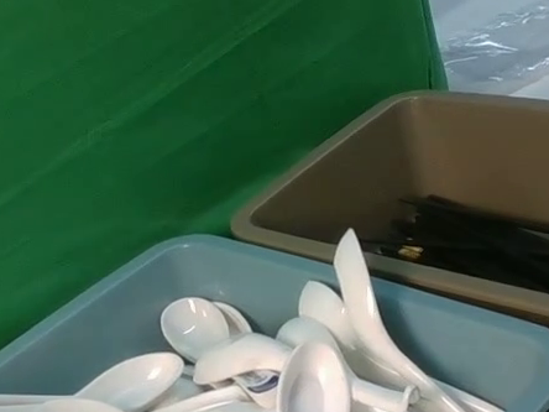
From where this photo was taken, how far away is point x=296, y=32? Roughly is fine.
0.79 m.
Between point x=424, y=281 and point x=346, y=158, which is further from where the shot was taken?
Point x=346, y=158.
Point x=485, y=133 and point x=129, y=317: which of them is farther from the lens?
Point x=485, y=133.
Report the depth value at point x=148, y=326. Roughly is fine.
0.71 m.
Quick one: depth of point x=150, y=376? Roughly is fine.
0.64 m.
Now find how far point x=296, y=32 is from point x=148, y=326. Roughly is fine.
0.23 m.
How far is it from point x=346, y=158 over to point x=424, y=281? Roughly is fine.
0.19 m.
